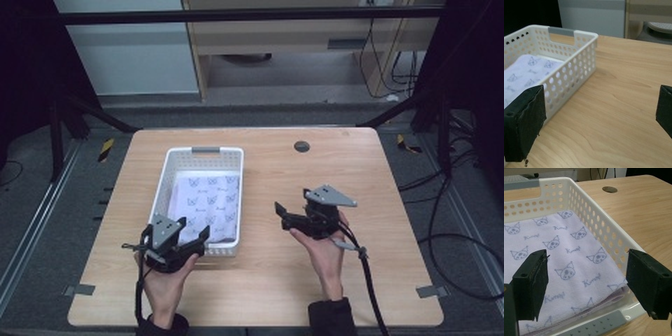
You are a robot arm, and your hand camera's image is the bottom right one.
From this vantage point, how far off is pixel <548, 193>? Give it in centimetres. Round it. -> Estimated at 32 centimetres.
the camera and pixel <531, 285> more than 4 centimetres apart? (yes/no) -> yes
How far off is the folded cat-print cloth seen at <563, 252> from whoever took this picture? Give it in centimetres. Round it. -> Close to 23 centimetres.
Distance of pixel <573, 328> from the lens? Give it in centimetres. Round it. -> The depth is 17 centimetres.
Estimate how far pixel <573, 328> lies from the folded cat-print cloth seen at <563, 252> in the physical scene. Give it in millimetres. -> I get 107 millimetres.
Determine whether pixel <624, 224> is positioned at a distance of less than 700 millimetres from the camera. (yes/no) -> yes
